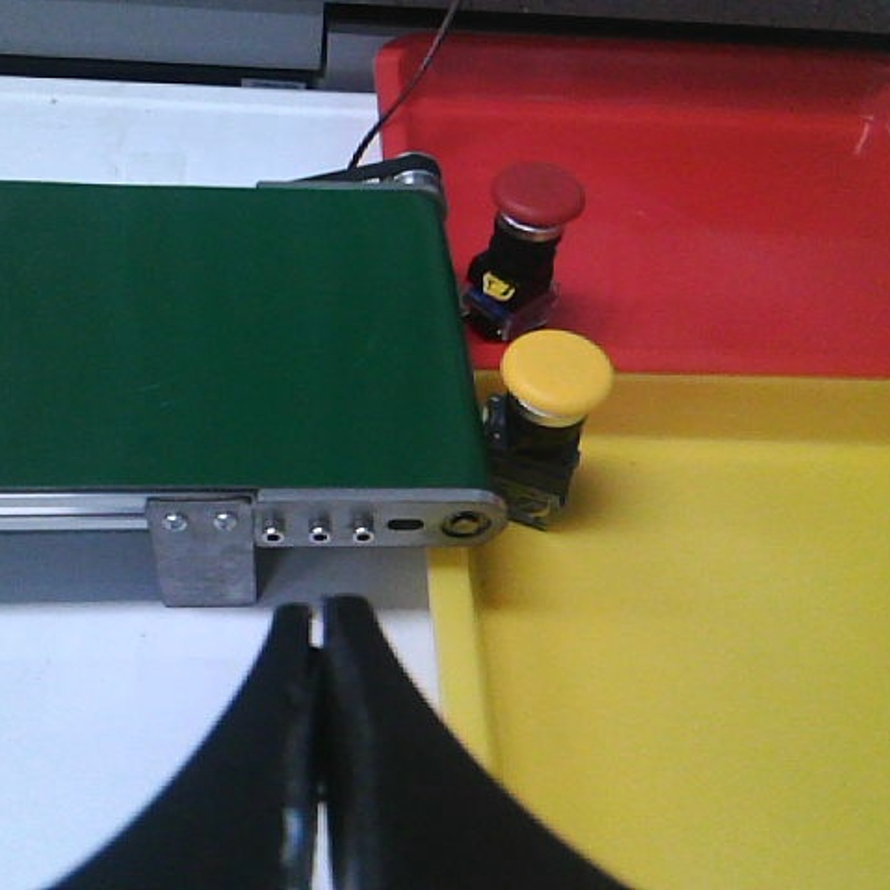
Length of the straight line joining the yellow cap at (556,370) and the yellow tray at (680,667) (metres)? 0.117 m
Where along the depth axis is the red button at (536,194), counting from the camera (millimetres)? 370 mm
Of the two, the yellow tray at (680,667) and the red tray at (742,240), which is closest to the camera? the yellow tray
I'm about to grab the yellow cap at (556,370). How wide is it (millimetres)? 36 mm
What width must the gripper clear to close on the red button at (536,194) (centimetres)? 3.7 cm
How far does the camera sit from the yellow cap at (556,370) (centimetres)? 31.1 cm
